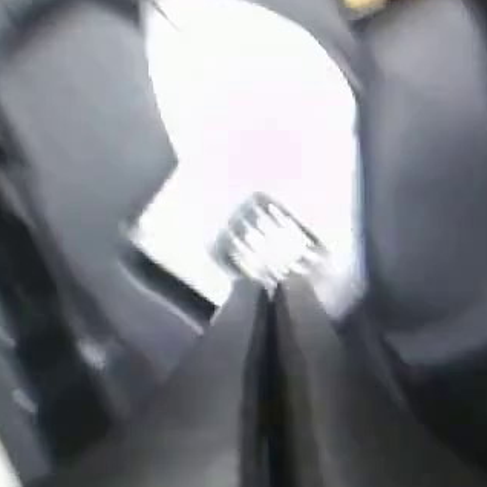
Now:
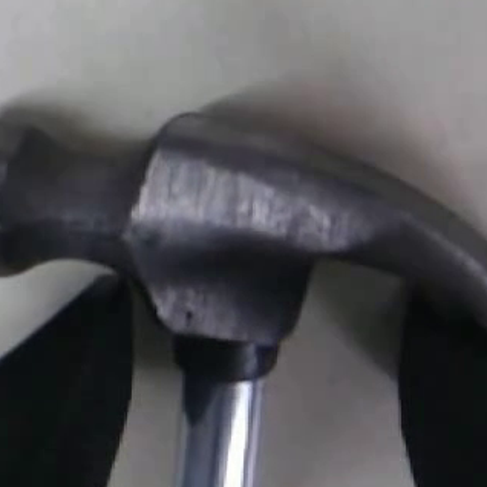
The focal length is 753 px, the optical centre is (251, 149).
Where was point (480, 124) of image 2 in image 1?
out of view
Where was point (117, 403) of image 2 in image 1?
on the gripper
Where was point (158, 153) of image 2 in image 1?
out of view
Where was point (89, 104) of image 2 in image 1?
out of view
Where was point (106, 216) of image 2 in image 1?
out of view
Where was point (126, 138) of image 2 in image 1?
out of view
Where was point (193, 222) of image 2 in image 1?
out of view
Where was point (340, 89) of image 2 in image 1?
out of view
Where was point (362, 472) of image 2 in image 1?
out of view
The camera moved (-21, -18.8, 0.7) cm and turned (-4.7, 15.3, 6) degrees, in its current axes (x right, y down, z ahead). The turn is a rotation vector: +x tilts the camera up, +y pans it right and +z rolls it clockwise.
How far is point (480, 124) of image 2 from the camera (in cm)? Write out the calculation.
Match in image 1: out of view, so can't triangulate
Estimated depth: about 11.0 cm
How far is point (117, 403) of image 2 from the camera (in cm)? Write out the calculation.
Match in image 1: it moves with the camera, so can't triangulate
Estimated depth: about 10.9 cm
